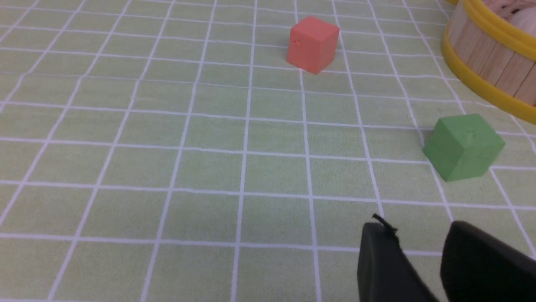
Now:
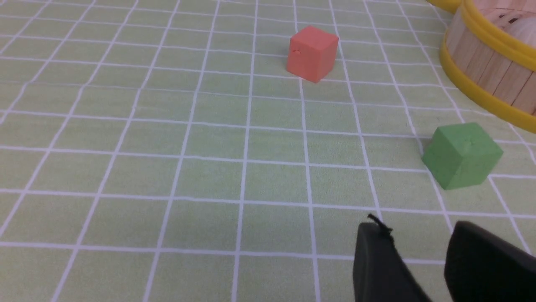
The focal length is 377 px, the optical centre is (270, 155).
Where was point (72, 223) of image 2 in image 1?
[70, 214]
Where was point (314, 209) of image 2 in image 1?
[314, 200]
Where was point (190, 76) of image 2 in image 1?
[189, 67]
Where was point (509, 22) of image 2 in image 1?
[511, 12]
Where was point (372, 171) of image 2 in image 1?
[373, 163]
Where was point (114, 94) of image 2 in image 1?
[112, 85]
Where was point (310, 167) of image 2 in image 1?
[311, 159]
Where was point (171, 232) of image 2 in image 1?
[170, 224]
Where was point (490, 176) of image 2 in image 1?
[491, 168]
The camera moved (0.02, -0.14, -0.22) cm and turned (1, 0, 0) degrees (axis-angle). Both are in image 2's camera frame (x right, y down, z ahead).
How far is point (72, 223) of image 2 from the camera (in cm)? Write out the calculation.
In image 1: (70, 214)
Lens distortion: small
Without the rotation = (70, 214) rotated by (-1, 0, 0) degrees = (69, 221)
Parallax in x = 69 - 72 = -3 px, too small to triangulate
Depth by eye ~ 23.7 cm
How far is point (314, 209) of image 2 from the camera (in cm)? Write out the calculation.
In image 1: (314, 200)
Lens distortion: small
Without the rotation = (314, 200) rotated by (-1, 0, 0) degrees = (314, 207)
Parallax in y = 207 - 209 = -2 px, too small to triangulate
Depth by eye ~ 26.1 cm
